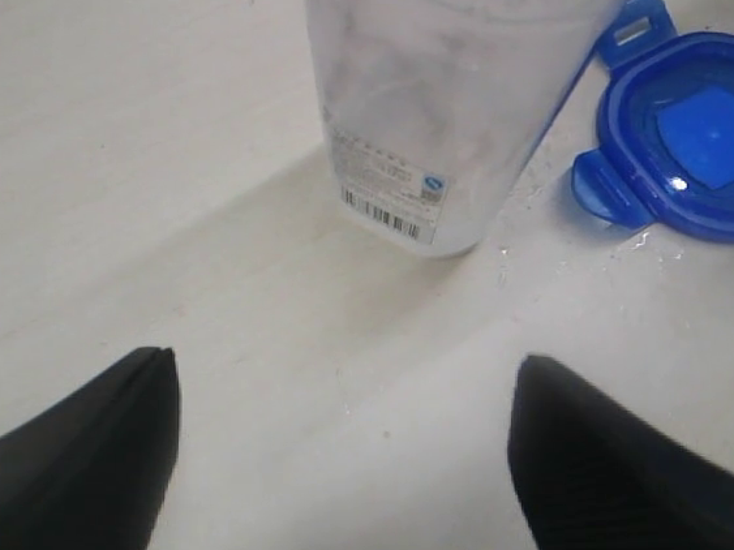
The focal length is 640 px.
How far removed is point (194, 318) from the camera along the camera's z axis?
22.9cm

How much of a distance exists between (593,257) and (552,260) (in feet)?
0.049

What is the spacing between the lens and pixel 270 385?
22.0 centimetres

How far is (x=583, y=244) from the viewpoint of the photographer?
0.776 ft

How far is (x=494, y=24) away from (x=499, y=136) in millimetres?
42

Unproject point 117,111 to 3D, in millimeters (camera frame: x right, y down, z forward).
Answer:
(-102, -67, 260)

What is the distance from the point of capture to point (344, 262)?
0.236 meters

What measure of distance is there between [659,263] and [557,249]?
0.035 metres

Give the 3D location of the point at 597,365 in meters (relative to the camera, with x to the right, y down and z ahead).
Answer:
(0.078, 0.031, 0.221)

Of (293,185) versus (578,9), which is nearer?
(578,9)

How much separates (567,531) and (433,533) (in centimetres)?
11.0

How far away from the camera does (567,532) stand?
10.1 cm

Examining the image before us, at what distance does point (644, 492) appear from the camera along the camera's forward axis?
81 mm

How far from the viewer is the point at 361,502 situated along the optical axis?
207 millimetres

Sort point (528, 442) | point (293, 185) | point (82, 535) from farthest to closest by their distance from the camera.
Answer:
1. point (293, 185)
2. point (528, 442)
3. point (82, 535)

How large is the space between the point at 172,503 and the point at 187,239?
0.304ft

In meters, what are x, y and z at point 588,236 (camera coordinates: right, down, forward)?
(0.081, -0.014, 0.238)

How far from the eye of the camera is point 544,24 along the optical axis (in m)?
0.131

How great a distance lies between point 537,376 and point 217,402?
0.440 ft

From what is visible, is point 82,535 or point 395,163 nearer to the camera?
point 82,535

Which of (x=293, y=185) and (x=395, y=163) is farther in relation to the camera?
(x=293, y=185)

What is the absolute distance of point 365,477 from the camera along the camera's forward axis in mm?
209

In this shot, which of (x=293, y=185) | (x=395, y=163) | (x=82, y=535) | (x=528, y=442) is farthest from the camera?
(x=293, y=185)
